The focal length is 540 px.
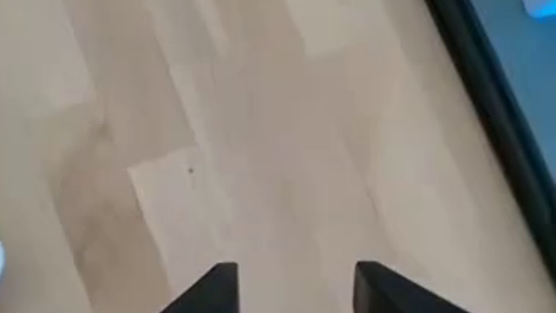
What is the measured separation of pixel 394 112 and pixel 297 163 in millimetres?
81

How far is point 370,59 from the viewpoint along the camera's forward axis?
400 mm

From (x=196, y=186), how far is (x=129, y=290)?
7.6 centimetres

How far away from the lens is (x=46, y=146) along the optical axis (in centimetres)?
33.1

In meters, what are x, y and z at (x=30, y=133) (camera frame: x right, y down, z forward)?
(-0.152, -0.014, 0.331)

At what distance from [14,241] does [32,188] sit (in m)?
0.03

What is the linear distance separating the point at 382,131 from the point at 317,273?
0.11 metres

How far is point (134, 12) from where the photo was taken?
1.208ft

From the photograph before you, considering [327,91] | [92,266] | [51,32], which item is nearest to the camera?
[92,266]

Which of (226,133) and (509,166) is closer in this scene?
(226,133)

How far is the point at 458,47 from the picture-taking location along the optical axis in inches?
16.13

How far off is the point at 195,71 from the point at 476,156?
8.11 inches

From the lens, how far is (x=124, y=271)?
1.056 ft

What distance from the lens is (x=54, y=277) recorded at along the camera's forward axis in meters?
0.31

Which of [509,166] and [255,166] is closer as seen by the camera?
[255,166]

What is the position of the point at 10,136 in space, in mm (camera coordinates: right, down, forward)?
(-163, -12, 328)

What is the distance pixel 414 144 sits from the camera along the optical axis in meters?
0.39

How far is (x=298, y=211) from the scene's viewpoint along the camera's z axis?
1.173ft

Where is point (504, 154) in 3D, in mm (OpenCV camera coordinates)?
(160, 0, 398)

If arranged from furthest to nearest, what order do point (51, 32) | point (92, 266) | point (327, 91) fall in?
1. point (327, 91)
2. point (51, 32)
3. point (92, 266)

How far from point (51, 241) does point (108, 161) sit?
0.195 ft

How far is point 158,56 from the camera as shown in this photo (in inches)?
14.33

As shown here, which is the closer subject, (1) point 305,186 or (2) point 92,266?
(2) point 92,266
